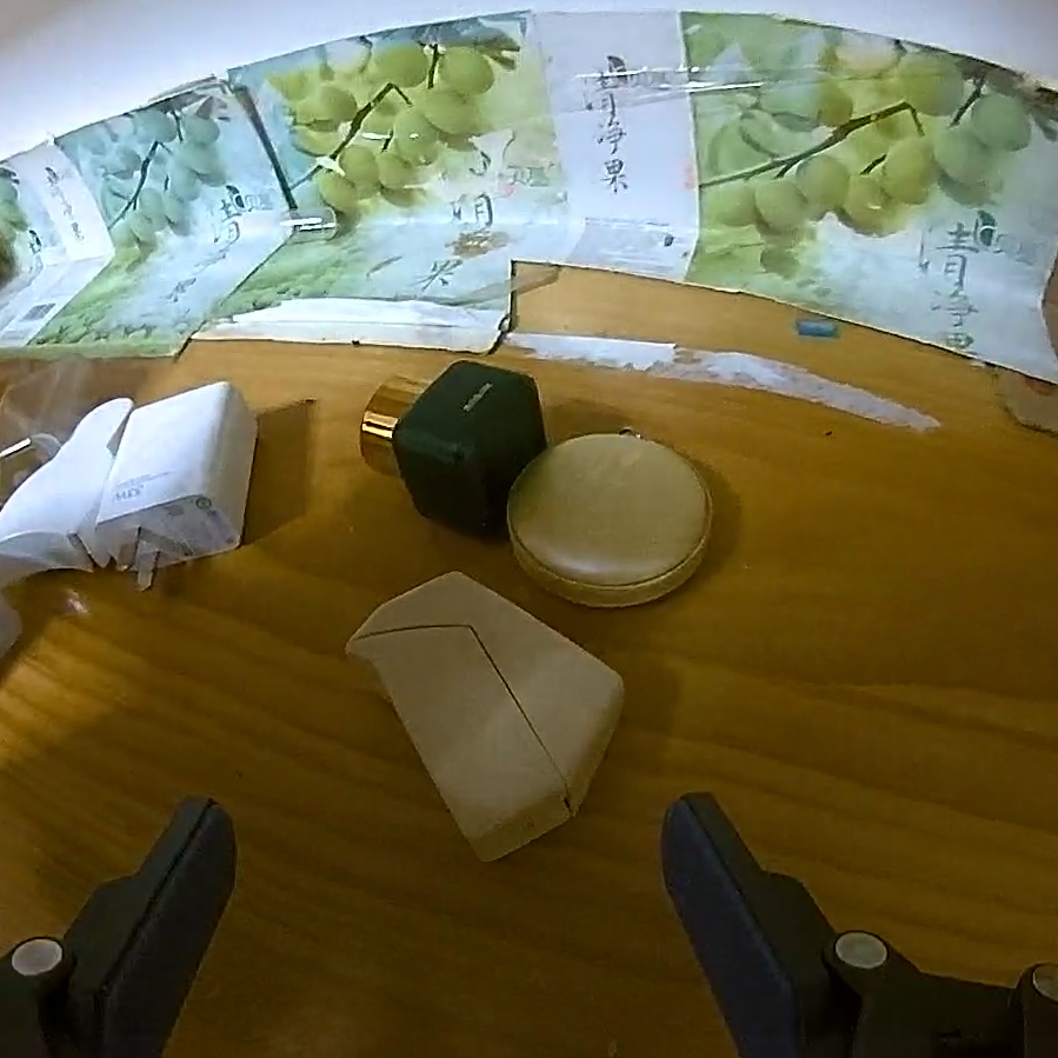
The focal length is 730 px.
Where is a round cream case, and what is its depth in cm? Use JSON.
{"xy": [612, 520], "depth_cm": 17.6}
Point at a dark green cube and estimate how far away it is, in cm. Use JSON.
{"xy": [471, 444], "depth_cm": 17.4}
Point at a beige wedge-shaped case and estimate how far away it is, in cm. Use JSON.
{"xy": [500, 714], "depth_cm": 14.6}
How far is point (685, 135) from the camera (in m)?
0.23
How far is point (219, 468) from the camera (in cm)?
21.0
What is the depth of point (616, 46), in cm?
20.6
